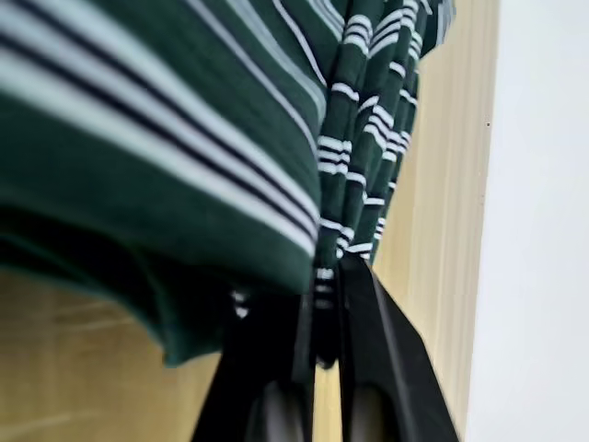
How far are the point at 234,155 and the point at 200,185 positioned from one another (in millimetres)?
12

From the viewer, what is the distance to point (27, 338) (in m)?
0.076

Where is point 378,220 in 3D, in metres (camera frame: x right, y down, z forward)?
(0.036, -0.007, 0.122)

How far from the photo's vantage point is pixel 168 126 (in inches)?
2.59

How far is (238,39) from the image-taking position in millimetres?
78

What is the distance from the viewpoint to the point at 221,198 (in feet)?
0.234

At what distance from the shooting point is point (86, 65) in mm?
60

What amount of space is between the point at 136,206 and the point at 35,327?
49mm

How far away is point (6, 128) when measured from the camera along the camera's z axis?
5.5 centimetres

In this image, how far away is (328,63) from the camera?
9.9cm

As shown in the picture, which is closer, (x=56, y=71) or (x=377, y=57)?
(x=56, y=71)

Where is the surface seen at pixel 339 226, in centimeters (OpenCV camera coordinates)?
(1.4, -0.3, 9.0)

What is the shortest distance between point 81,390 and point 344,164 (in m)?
0.109

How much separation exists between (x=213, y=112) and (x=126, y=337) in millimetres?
75

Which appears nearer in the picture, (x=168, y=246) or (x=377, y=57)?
(x=168, y=246)

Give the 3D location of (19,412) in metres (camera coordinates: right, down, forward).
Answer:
(-0.077, 0.049, 0.075)

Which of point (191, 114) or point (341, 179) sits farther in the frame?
point (341, 179)

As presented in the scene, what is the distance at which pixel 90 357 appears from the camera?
0.086 metres

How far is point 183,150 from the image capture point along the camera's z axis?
67mm

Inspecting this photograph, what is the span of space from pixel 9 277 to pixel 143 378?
0.050 metres
